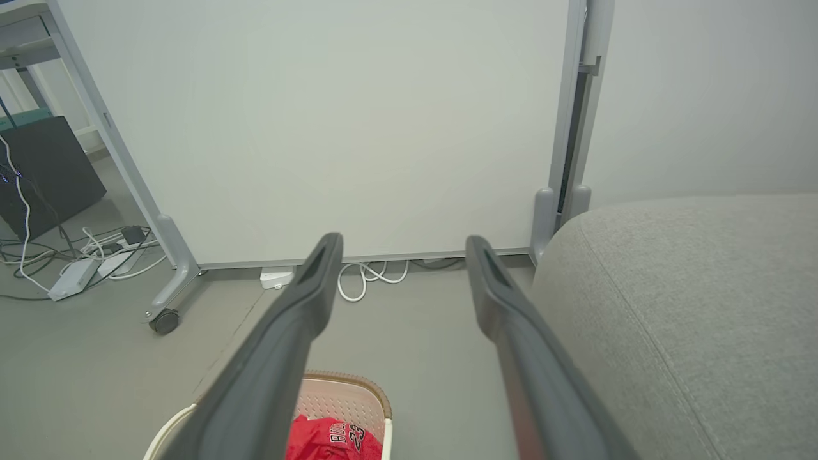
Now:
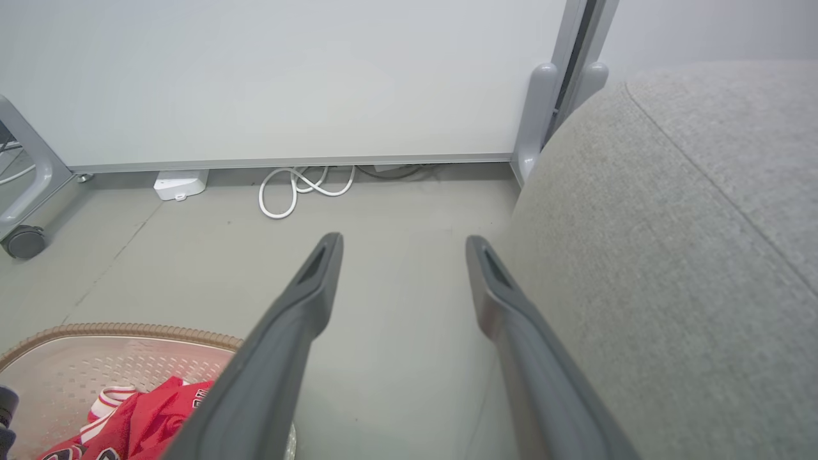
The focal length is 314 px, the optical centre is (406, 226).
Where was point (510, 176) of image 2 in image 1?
[529, 264]
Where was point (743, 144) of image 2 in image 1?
[623, 256]
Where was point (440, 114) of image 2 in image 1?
[473, 222]
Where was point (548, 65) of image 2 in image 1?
[546, 189]
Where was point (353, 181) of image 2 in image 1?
[407, 271]
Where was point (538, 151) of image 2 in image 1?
[549, 244]
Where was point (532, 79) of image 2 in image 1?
[536, 198]
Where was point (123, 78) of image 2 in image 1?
[257, 206]
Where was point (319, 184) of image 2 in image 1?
[382, 274]
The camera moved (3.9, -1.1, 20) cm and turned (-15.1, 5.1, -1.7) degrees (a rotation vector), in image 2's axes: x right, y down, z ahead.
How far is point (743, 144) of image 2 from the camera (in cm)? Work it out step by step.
In image 1: (623, 256)
Lens distortion: too large to triangulate
Estimated depth ≈ 13.9 cm
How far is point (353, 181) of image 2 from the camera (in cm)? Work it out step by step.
In image 1: (407, 271)
Lens distortion: small
With the camera's turn undone = (407, 271) rotated by (15.1, -5.1, 1.7) degrees = (379, 187)
Shift in x = 379 - 353 = 26 px
Pixels from centre = 379 - 406 = -27 px
Depth = (focal length * move right - pixels from centre * move ahead) / shift = (314 * 3.9 - (-27) * 20) / 26 = (1224.6 - (-540)) / 26 = 1764.6 / 26 = 67.9 cm
